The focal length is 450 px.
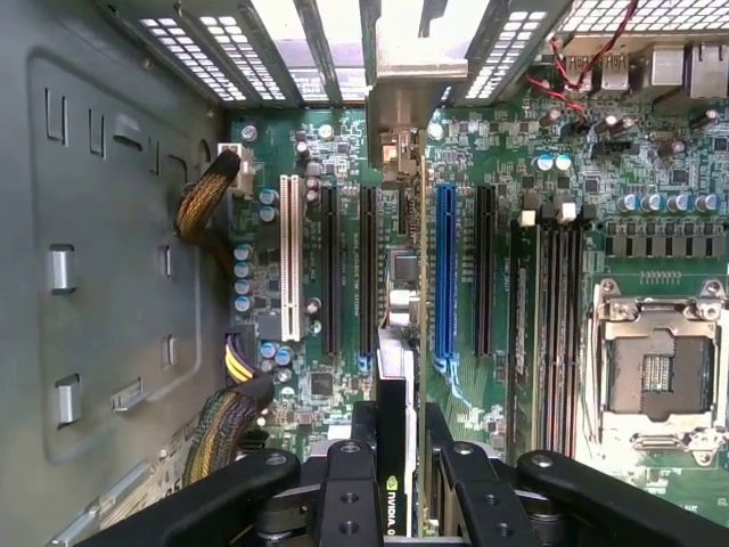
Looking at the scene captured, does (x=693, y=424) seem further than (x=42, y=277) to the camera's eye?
Yes

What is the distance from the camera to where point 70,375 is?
5.14 inches

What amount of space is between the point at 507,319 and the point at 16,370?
20.9cm

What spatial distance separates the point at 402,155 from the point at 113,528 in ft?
0.435

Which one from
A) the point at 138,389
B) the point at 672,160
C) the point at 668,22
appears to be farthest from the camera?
the point at 672,160

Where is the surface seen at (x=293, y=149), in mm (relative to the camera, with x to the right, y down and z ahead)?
(-38, -68, 239)

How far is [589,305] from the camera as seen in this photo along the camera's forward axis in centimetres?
23.9

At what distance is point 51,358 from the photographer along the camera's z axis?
12.3 cm

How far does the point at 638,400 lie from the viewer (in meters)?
0.240

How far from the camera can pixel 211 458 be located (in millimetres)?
169

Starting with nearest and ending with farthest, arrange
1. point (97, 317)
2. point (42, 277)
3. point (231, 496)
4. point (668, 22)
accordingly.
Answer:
point (231, 496) < point (42, 277) < point (97, 317) < point (668, 22)

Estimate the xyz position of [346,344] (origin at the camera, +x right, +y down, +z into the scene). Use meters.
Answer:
(-0.010, 0.036, 0.246)

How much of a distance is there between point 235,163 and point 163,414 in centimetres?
10.9

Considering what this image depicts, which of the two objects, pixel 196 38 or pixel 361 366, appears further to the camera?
pixel 361 366

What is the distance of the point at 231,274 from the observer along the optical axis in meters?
0.243

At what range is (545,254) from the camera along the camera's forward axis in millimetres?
236

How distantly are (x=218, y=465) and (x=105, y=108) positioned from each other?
5.20 inches

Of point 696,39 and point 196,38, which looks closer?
point 196,38

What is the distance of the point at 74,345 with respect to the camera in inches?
5.19

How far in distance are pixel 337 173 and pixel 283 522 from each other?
0.581 ft

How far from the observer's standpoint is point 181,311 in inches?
7.99

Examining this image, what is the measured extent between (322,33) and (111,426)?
0.507 feet

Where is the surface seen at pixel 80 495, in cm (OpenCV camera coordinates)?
(-8.6, 6.6, 13.5)
